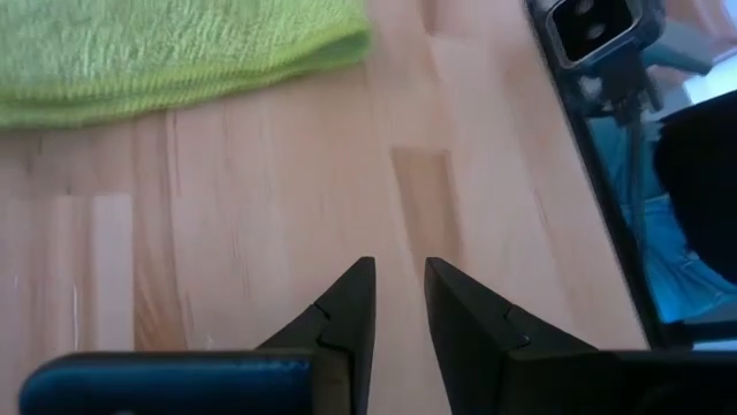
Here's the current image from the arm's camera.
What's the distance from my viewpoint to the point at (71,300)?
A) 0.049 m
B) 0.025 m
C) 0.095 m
C
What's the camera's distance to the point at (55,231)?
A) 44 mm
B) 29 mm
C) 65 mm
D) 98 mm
D
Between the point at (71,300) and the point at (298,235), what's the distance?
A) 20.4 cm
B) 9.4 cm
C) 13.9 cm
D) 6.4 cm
D
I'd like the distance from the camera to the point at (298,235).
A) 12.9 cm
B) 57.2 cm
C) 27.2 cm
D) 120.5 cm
A
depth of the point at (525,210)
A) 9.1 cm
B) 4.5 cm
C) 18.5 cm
C
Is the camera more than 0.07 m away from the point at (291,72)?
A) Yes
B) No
A
